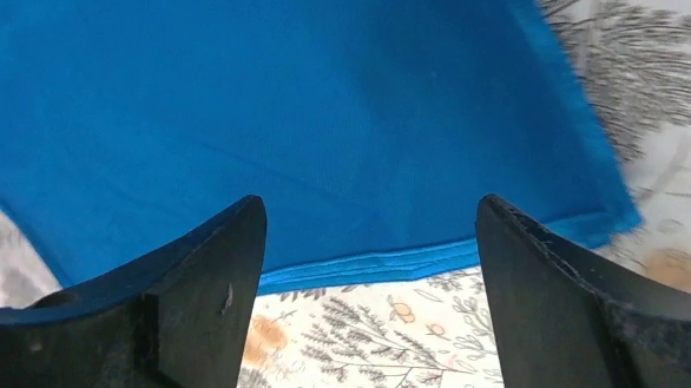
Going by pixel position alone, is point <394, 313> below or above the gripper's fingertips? below
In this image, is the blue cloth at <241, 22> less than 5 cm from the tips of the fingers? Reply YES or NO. NO
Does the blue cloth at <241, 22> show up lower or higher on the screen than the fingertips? higher
